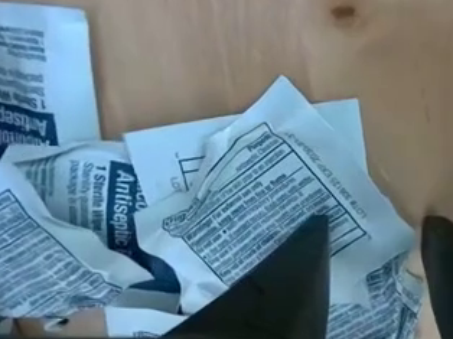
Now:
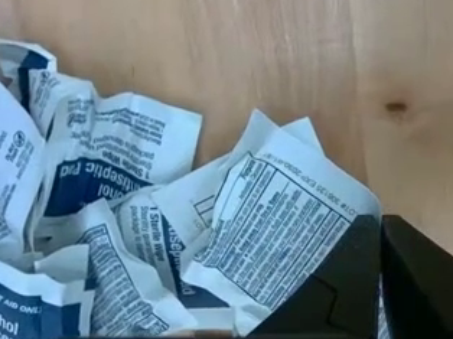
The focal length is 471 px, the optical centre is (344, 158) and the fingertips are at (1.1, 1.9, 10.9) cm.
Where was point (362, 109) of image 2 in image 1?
[301, 18]
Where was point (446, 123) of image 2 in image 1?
[407, 30]
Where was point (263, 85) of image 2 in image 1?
out of view
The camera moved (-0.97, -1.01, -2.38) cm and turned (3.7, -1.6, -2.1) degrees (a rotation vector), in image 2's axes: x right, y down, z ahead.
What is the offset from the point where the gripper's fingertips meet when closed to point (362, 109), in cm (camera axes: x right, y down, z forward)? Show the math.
Same point in image 1: (301, 18)
Lens distortion: small
Corrected for the turn = (301, 18) rotated by (-3.7, 1.6, 2.1) degrees = (319, 50)
Shift in y = 50 - 109 = -59 px
Pixels from centre = 50 - 158 = -108 px
Depth = (focal length · move down - pixels from centre · move ahead) / shift = (471 · (-1.01) - (-108) · (-2.38)) / (-59) = (-475.71 - 257.04) / (-59) = -732.75 / (-59) = 12.4 cm
Right of the camera = (x - centre x) · depth / focal length = (362 - 344) · 12.4 / 471 = 0.5 cm
Down from the camera = (y - centre y) · depth / focal length = (109 - 158) · 12.4 / 471 = -1.3 cm
From the fingertips = (right, down, depth) - fingertips = (0.5, -1.3, 12.4) - (1.1, 1.9, 10.9) = (-0.6, -3.2, 1.5) cm
Between the fingers? no
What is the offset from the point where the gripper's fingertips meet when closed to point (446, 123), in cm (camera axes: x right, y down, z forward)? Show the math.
Same point in image 1: (407, 30)
Lens distortion: small
Corrected for the turn = (407, 30) rotated by (-3.7, 1.6, 2.1) degrees = (423, 64)
Shift in y = 64 - 123 = -59 px
Pixels from centre = 64 - 158 = -94 px
Depth = (focal length · move down - pixels from centre · move ahead) / shift = (471 · (-1.01) - (-94) · (-2.38)) / (-59) = (-475.71 - 223.72) / (-59) = -699.43 / (-59) = 11.9 cm
Right of the camera = (x - centre x) · depth / focal length = (446 - 344) · 11.9 / 471 = 2.6 cm
Down from the camera = (y - centre y) · depth / focal length = (123 - 158) · 11.9 / 471 = -0.9 cm
From the fingertips = (right, down, depth) - fingertips = (2.6, -0.9, 11.9) - (1.1, 1.9, 10.9) = (1.5, -2.8, 1.0) cm
Between the fingers? no
